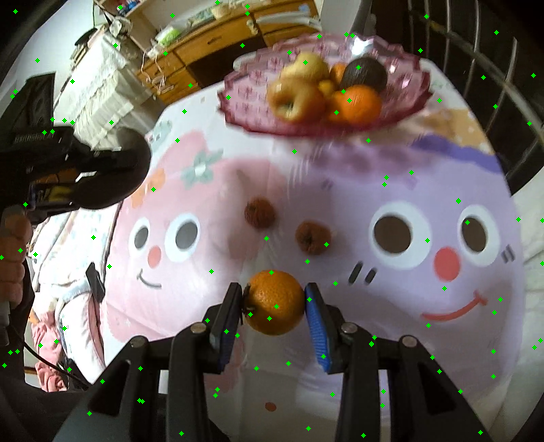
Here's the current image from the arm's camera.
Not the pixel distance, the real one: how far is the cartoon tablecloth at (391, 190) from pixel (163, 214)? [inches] approx. 12.4 in
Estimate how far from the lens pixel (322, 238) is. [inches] approx. 7.0 in
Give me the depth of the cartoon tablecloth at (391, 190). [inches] approx. 7.4 in
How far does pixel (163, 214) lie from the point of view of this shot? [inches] approx. 11.7 in
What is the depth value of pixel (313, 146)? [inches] approx. 9.3 in
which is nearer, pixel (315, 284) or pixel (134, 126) pixel (315, 284)
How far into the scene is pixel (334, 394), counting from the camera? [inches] approx. 5.8 in
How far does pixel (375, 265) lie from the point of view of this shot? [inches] approx. 6.9 in
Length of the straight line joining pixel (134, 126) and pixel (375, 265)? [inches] approx. 68.9 in
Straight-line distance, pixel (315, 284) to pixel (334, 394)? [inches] approx. 5.1 in
